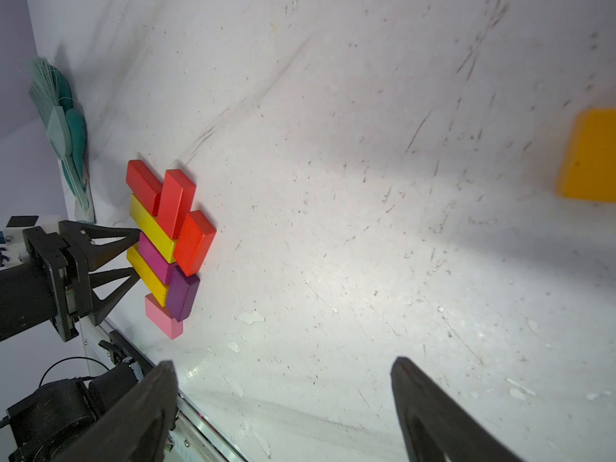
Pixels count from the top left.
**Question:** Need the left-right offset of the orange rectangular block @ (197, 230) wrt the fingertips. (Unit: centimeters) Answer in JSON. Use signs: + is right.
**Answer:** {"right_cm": -7.8}

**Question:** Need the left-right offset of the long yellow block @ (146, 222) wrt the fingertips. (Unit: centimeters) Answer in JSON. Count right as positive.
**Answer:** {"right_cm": -15.4}

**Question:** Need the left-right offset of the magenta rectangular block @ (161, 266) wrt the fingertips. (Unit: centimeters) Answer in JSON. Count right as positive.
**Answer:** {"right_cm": -13.6}

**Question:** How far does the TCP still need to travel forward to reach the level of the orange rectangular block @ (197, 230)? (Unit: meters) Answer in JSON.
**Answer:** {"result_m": 0.147}

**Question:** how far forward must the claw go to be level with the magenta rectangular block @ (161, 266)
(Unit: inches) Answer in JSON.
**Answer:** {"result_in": 7.0}

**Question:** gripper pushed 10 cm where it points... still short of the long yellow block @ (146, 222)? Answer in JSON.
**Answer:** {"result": true}

